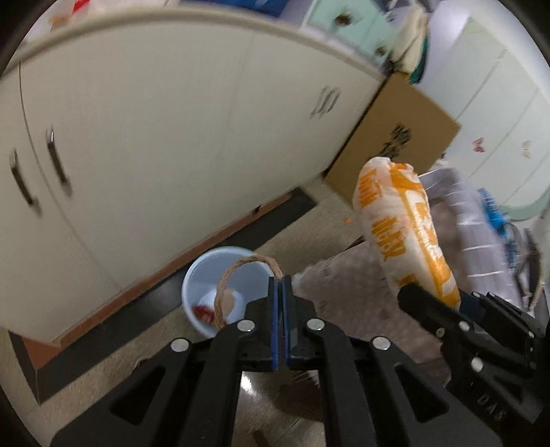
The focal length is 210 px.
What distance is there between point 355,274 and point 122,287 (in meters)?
0.664

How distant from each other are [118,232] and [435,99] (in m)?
1.964

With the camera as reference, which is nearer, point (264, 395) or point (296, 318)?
point (296, 318)

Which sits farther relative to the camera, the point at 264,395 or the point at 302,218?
the point at 302,218

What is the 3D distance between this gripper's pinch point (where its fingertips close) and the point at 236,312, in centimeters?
61.1

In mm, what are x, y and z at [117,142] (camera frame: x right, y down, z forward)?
(-249, -137, 239)

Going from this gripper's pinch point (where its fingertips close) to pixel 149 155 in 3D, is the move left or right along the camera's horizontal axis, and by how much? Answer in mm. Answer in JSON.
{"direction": "left", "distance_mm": 230}

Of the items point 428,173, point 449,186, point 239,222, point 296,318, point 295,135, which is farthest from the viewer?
point 239,222

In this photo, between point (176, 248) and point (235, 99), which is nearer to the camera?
point (235, 99)

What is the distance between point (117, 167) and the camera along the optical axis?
0.275 metres

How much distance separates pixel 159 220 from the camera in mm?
477

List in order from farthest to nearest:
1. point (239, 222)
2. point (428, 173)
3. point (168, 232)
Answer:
point (239, 222) > point (168, 232) > point (428, 173)

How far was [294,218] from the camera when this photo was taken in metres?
1.059

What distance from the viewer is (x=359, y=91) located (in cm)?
71.6

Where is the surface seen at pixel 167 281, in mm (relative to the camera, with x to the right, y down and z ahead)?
(-396, 186, 680)

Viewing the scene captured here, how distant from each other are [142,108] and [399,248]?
1.172 feet

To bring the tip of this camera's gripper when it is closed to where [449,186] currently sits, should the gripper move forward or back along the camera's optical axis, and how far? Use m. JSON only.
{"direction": "forward", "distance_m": 0.117}

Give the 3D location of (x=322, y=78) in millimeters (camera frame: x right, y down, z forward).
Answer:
(134, -440, 491)

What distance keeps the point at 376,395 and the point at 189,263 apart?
798 mm

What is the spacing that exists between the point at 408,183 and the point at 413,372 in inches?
4.25

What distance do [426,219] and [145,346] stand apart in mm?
774

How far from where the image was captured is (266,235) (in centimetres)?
94.4

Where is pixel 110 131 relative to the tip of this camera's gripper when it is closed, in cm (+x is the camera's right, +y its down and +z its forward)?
(-24.6, -18.0, 8.5)

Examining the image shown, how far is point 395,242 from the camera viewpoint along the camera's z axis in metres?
0.108

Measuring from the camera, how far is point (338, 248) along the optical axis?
103.9 centimetres

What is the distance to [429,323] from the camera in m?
0.085

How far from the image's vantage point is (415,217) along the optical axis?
0.106m
